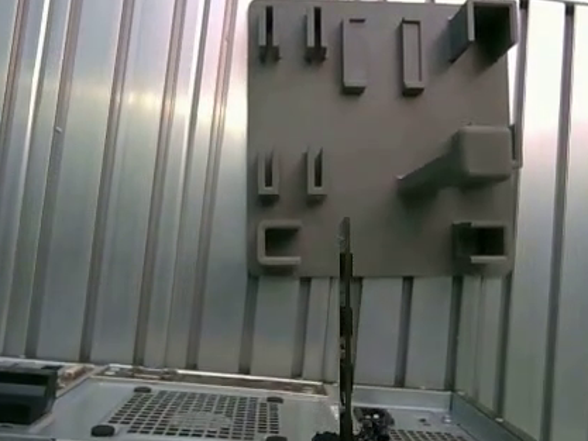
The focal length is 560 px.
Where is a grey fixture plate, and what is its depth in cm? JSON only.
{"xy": [363, 97], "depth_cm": 43.3}
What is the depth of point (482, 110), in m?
0.440
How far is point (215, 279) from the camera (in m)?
0.421
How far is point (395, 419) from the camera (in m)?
0.379
